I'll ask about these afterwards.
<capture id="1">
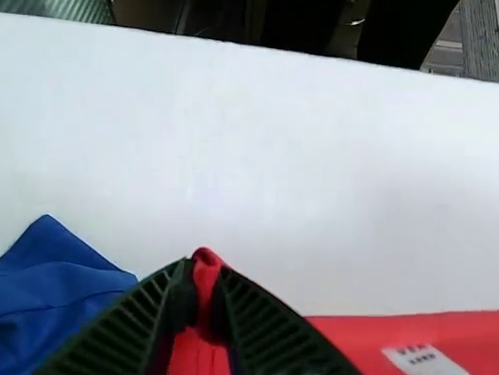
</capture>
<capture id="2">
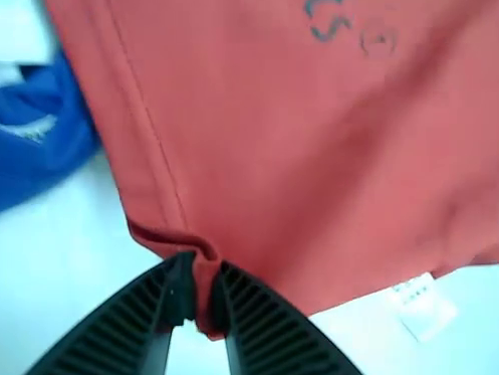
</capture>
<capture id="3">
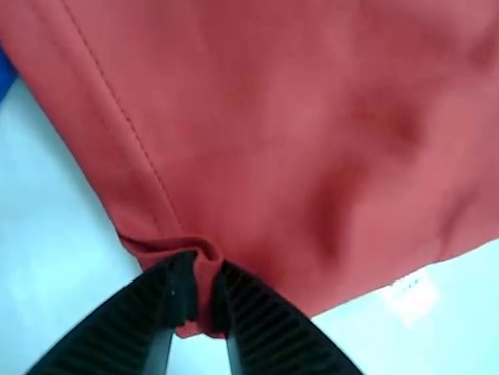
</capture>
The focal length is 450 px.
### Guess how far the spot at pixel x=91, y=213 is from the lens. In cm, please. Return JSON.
{"estimate_cm": 14.1}

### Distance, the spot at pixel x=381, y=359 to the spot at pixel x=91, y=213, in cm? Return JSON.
{"estimate_cm": 11.3}

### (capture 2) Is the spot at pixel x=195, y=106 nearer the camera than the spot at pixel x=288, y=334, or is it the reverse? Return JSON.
{"estimate": "spot at pixel x=288, y=334"}

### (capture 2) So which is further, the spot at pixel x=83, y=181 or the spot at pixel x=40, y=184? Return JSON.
{"estimate": "spot at pixel x=83, y=181"}

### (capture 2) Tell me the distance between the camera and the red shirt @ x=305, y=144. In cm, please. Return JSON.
{"estimate_cm": 17.1}

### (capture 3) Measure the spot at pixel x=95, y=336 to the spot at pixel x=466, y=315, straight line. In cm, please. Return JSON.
{"estimate_cm": 12.6}

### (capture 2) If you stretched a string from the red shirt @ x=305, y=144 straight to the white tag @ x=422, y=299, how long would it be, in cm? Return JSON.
{"estimate_cm": 8.2}

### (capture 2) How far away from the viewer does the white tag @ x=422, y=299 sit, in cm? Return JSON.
{"estimate_cm": 18.9}

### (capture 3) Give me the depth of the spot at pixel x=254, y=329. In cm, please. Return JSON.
{"estimate_cm": 9.8}

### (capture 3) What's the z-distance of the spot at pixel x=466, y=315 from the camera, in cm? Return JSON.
{"estimate_cm": 15.9}

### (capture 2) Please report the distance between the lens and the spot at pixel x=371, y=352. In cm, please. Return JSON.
{"estimate_cm": 19.5}

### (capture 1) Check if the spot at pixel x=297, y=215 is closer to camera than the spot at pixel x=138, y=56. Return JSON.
{"estimate": true}

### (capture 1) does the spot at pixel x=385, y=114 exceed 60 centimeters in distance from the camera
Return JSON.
{"estimate": false}

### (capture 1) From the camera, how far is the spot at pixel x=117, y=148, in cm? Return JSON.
{"estimate_cm": 33.4}

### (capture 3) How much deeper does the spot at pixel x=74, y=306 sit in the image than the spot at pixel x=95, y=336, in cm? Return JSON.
{"estimate_cm": 5.9}

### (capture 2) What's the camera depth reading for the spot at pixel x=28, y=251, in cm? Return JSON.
{"estimate_cm": 18.2}

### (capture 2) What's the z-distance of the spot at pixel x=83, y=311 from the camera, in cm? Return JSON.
{"estimate_cm": 18.8}

